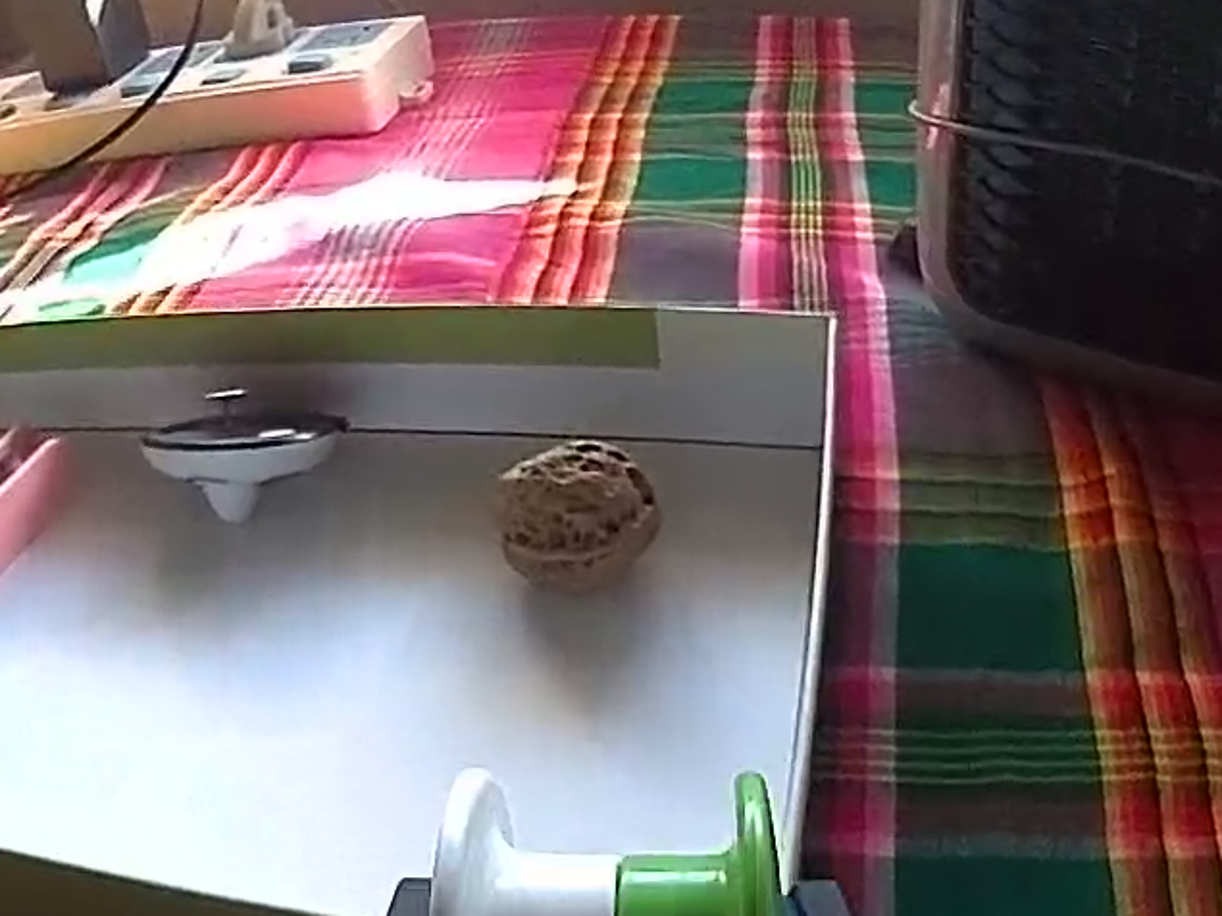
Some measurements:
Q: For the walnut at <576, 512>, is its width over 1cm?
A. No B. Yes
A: B
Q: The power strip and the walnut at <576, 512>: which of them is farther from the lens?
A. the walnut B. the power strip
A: B
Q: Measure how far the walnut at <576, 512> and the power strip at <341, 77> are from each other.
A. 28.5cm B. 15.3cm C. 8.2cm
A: A
